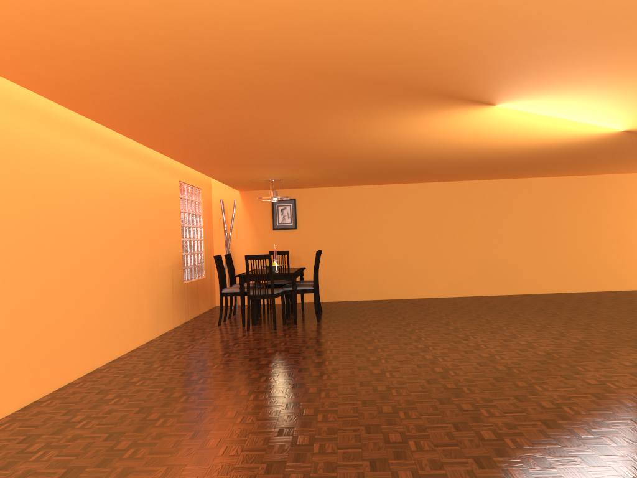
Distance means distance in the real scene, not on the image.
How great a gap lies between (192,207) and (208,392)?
4201mm

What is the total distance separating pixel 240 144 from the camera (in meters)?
4.44

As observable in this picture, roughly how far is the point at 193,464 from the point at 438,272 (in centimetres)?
635

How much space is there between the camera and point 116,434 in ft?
8.95

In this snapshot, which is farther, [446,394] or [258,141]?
[258,141]

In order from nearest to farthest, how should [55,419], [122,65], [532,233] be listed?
[122,65] → [55,419] → [532,233]

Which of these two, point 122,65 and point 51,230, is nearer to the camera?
point 122,65

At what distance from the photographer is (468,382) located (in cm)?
341

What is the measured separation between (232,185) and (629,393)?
5527 mm

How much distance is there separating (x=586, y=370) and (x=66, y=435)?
310cm

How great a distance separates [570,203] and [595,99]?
5.11 m

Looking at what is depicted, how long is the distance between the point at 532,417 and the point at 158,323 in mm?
4037

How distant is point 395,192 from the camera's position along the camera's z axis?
823cm

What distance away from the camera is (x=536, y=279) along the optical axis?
8140mm

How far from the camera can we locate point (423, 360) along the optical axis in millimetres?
4061

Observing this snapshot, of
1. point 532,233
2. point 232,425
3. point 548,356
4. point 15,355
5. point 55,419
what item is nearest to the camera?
point 232,425

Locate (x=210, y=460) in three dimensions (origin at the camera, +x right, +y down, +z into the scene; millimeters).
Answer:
(-457, 940, 2338)

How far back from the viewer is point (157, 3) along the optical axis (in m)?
1.82

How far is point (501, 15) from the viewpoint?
204cm

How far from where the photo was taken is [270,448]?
2450mm

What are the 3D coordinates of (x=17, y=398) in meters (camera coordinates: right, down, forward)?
(-1.76, 0.93, 3.22)

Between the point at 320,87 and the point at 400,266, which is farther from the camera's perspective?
the point at 400,266

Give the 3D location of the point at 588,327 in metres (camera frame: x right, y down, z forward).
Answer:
(2.52, 0.83, 5.14)
